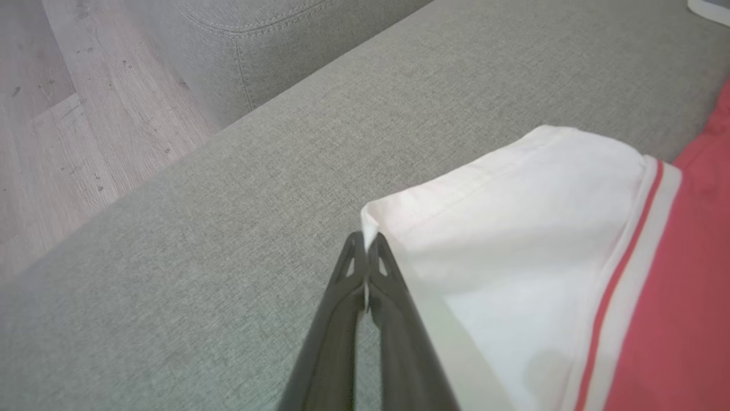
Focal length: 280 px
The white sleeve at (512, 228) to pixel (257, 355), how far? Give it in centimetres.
13.0 cm

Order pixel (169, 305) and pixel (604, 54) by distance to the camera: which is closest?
Pixel (169, 305)

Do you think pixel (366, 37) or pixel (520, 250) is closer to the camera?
Pixel (520, 250)

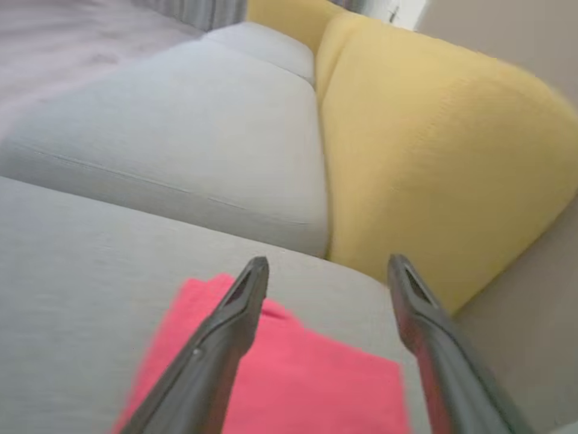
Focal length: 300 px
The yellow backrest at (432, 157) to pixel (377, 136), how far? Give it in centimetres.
11.9 cm

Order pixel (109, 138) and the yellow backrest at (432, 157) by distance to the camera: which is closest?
The yellow backrest at (432, 157)

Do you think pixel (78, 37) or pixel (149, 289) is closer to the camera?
Pixel (149, 289)

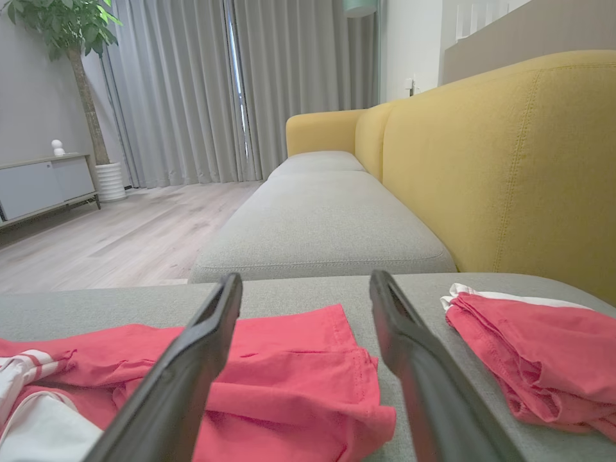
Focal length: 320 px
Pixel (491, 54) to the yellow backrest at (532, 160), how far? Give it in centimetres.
88.1 cm

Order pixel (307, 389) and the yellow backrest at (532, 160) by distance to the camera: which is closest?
Pixel (307, 389)

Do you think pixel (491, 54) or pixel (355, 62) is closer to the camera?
Pixel (491, 54)

